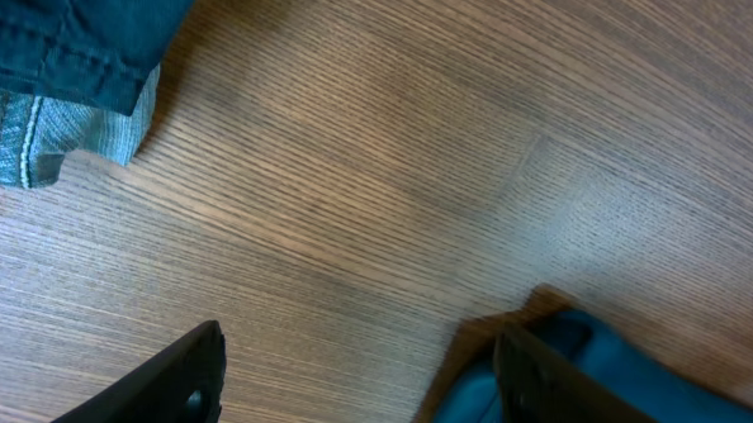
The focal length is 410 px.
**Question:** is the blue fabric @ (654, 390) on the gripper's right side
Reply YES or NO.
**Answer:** YES

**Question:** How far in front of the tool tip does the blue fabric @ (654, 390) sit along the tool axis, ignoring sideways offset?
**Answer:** 9.2 cm

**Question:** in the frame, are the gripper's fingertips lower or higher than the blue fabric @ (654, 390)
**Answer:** higher

